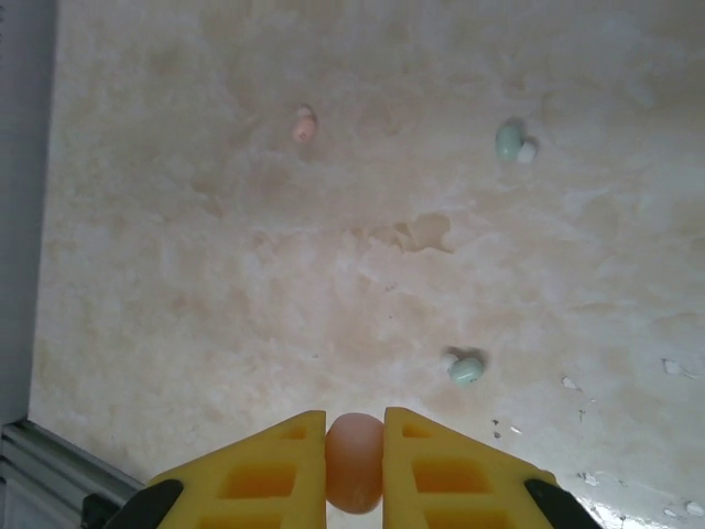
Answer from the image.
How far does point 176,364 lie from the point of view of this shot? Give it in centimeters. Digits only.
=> 42.0
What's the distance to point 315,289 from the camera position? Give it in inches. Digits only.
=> 13.5
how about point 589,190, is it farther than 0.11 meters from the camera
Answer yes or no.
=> Yes
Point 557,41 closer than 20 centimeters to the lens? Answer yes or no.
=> No
